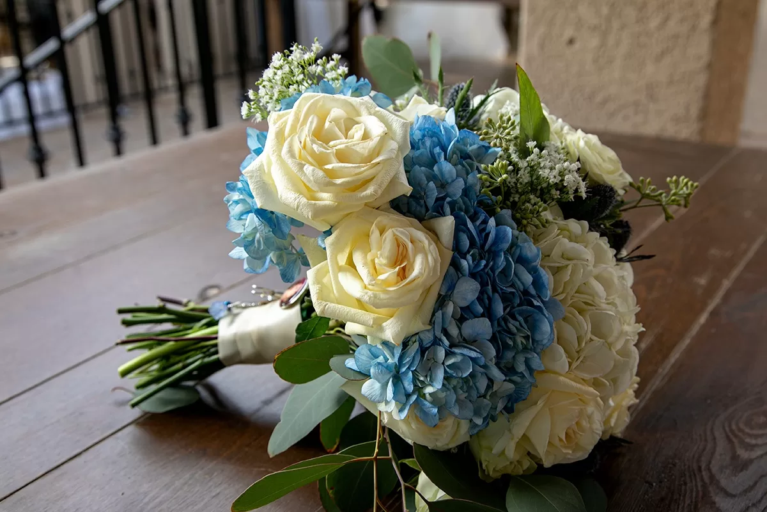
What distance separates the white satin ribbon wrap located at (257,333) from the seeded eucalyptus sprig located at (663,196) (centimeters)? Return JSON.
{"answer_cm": 27.4}
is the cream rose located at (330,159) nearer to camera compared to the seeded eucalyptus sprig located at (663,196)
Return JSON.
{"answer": true}
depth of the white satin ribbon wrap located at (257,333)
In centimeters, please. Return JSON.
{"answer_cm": 70.6}
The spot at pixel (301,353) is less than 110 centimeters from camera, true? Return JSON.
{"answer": true}
